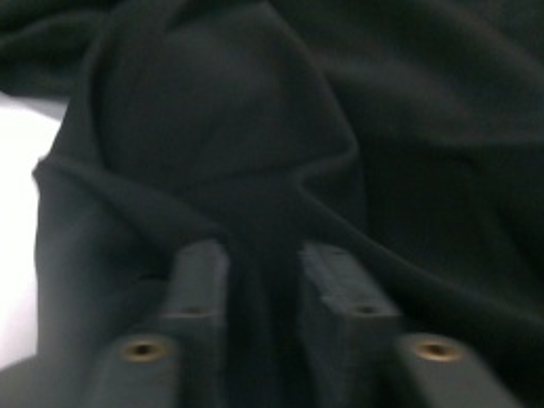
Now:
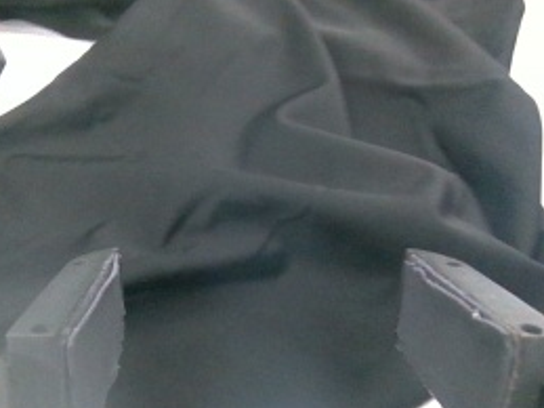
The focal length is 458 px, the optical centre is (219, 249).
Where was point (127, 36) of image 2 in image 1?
[74, 99]
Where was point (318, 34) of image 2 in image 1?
[325, 80]
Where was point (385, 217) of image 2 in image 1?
hidden
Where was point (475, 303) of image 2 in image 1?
on the gripper
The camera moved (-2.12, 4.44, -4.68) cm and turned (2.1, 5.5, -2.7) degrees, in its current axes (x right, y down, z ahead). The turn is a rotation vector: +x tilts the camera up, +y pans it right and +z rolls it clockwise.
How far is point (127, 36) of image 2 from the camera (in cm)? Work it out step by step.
Same point in image 1: (74, 99)
Lens distortion: small
With the camera's turn undone = (74, 99) rotated by (-2.1, -5.5, 2.7) degrees = (33, 105)
Disparity in x = 33 - 127 = -94 px
Pixels from centre = 33 - 219 = -186 px
Depth = (focal length * move right - pixels from centre * move ahead) / disparity = (458 * (-2.12) - (-186) * (-4.68)) / (-94) = (-970.96 - 870.48) / (-94) = -1841.44 / (-94) = 19.6 cm
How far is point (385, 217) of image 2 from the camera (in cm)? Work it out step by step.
Same point in image 1: hidden, so can't triangulate
Depth by eye: about 15.3 cm
